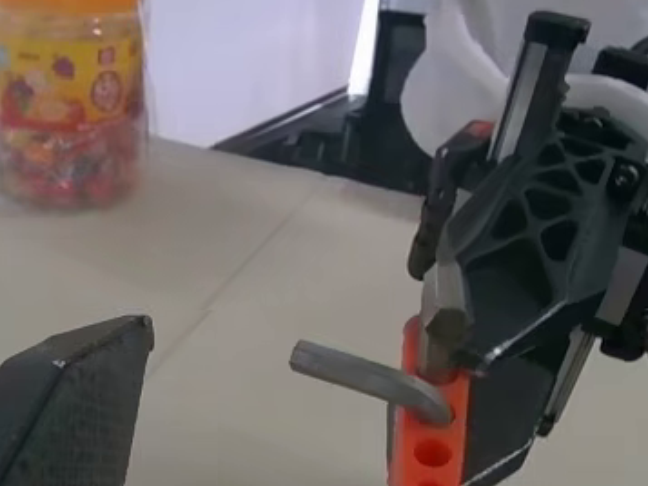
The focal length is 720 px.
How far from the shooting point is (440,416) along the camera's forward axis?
0.349ft

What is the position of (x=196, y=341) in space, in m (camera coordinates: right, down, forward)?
(-0.084, 0.066, 0.473)

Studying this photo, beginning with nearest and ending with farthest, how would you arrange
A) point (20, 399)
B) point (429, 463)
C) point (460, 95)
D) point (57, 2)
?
1. point (20, 399)
2. point (429, 463)
3. point (57, 2)
4. point (460, 95)

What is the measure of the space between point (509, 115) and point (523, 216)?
2.9 cm

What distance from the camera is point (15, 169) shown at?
61.0 cm

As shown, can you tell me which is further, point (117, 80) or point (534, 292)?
point (117, 80)

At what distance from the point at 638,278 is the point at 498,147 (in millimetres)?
41

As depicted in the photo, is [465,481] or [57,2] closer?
[465,481]

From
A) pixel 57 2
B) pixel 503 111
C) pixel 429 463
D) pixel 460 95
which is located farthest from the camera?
pixel 460 95

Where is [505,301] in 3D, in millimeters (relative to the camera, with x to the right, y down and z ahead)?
(31, 10, 119)

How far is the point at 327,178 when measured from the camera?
2.604 ft

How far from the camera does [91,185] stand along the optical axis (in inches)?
24.99

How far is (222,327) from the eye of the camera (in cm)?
49.3

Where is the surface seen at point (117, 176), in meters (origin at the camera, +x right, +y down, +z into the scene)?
(-0.188, -0.060, 0.655)

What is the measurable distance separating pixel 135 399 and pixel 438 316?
4.4 centimetres

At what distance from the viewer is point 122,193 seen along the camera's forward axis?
665mm

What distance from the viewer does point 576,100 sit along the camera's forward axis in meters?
0.178

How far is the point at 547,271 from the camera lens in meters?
0.126

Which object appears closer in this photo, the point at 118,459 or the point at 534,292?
the point at 118,459

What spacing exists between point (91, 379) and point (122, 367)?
10 millimetres

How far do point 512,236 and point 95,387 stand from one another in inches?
3.24

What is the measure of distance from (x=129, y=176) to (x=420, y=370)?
1.975 feet

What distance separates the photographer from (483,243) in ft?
0.416
